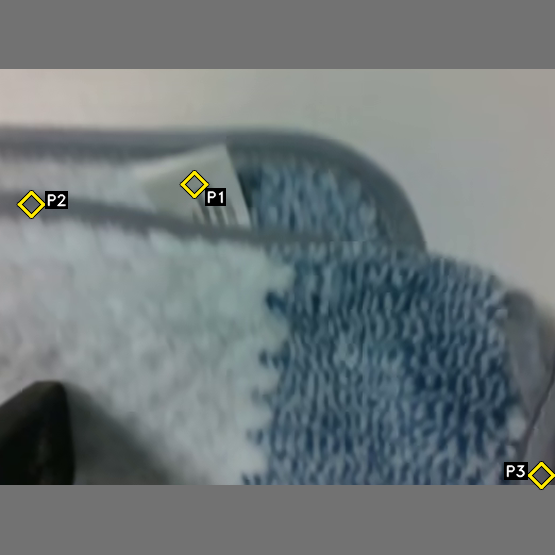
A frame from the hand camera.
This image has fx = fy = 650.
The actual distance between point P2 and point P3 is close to 11 cm.
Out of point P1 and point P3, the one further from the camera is point P1.
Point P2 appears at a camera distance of 14 cm.
